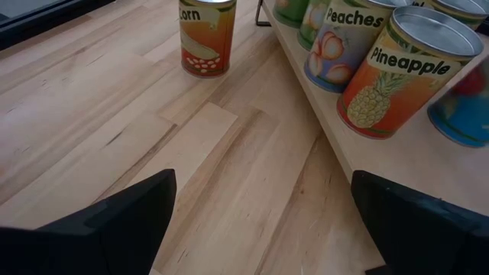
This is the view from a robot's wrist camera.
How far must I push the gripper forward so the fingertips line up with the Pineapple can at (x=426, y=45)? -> 8.9 centimetres
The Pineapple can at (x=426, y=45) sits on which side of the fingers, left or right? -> right
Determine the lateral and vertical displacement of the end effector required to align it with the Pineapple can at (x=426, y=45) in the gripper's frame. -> right: 11.7 centimetres, then up: 5.9 centimetres
